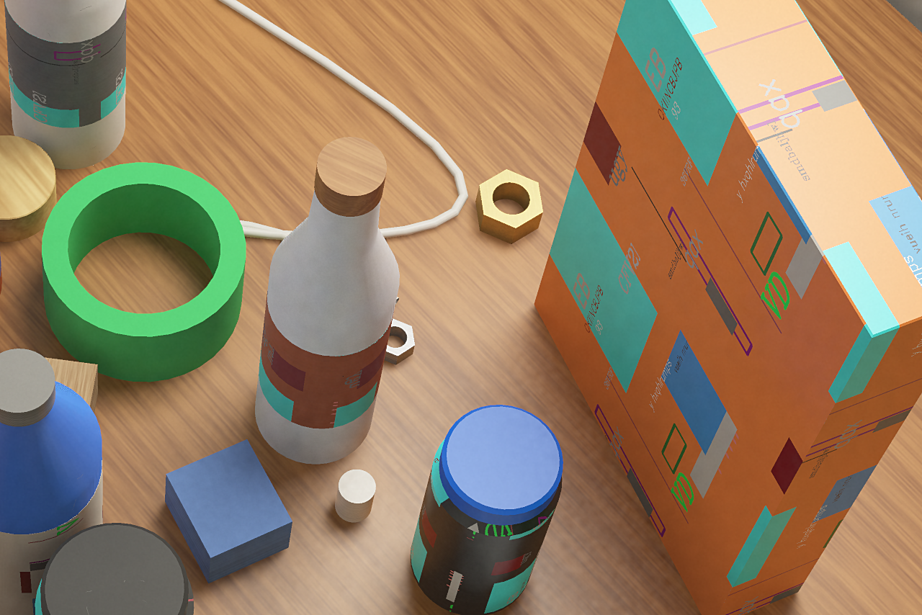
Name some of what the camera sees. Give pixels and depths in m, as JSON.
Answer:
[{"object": "nut", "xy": [513, 191], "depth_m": 1.314}, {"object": "block", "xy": [227, 510], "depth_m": 1.177}]

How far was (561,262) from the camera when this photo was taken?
1233 millimetres

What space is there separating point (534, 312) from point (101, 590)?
0.327m

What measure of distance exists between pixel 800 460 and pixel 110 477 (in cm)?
36.0

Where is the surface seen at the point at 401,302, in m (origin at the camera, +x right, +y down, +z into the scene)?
(-0.031, -0.003, 1.282)

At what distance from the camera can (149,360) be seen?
4.005 ft

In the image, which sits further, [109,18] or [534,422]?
[109,18]

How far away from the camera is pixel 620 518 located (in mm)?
1236

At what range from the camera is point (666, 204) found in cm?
109.0

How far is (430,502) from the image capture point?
1.132 m

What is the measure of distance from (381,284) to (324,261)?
34 millimetres

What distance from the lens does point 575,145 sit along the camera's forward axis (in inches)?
52.93

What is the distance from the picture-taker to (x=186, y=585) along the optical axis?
1062mm

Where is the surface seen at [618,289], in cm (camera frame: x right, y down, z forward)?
(7.6, -0.9, 117.5)

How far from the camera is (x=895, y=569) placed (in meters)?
1.241

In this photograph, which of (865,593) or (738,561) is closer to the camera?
(738,561)

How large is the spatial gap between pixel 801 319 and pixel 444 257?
0.333 meters

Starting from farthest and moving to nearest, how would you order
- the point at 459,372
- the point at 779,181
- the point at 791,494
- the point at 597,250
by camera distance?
the point at 459,372 → the point at 597,250 → the point at 791,494 → the point at 779,181
